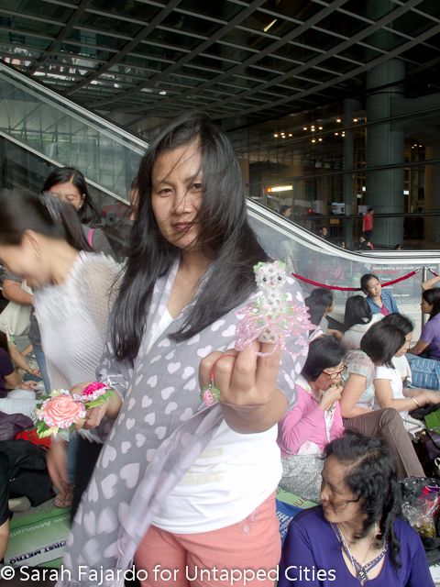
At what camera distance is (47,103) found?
7992mm

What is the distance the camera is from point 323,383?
9.75ft

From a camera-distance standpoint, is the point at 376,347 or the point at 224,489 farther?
the point at 376,347

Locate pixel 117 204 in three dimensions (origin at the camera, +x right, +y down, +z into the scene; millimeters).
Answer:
(-1678, -1468, 8164)

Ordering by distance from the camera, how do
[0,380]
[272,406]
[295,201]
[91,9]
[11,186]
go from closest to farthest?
[272,406] → [0,380] → [11,186] → [91,9] → [295,201]

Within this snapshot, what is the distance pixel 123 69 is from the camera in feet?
62.5

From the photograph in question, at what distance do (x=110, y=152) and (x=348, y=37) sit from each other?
11.0m

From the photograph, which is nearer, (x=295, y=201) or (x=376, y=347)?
(x=376, y=347)

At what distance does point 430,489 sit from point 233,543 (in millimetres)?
1908

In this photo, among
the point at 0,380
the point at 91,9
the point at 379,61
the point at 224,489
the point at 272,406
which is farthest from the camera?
the point at 379,61

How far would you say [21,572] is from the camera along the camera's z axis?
2346 mm

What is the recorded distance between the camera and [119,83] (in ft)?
66.1

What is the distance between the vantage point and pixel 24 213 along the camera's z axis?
1.53m

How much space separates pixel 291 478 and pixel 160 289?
1903mm

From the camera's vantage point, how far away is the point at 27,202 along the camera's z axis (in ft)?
5.09

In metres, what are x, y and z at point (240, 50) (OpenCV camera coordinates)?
(0.73, -8.63, 17.69)

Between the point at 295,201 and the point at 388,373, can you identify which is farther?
the point at 295,201

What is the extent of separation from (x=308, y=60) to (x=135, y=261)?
1825 centimetres

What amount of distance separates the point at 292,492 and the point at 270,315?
2.34 m

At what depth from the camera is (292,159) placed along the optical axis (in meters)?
22.8

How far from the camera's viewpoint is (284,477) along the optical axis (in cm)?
277

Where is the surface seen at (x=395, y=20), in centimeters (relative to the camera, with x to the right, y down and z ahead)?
(534, -830, 1512)

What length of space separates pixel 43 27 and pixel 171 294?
56.8ft
